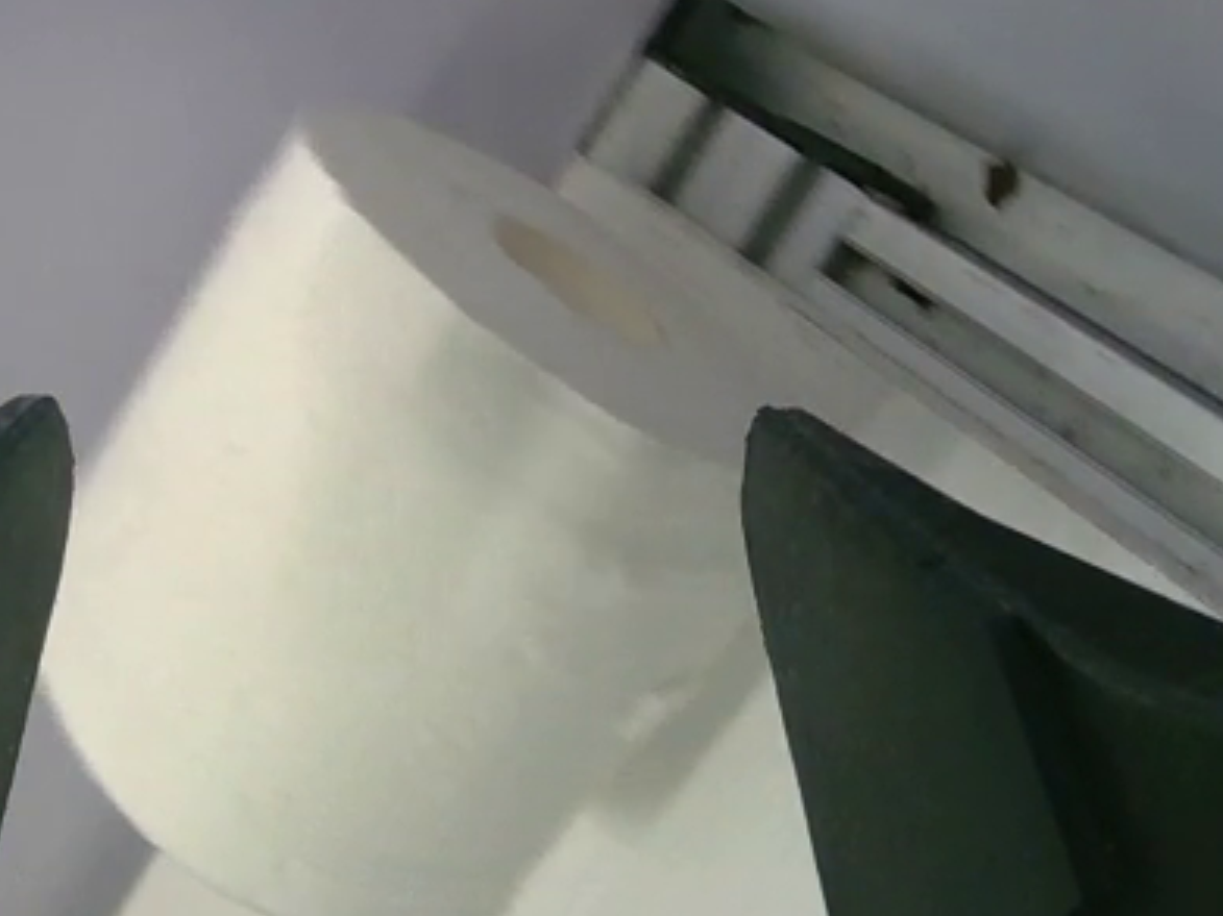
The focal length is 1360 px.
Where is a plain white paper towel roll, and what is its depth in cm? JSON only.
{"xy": [398, 601], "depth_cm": 19.2}
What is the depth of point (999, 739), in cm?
8.5
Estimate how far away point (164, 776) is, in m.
0.20
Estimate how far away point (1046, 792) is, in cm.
7.8
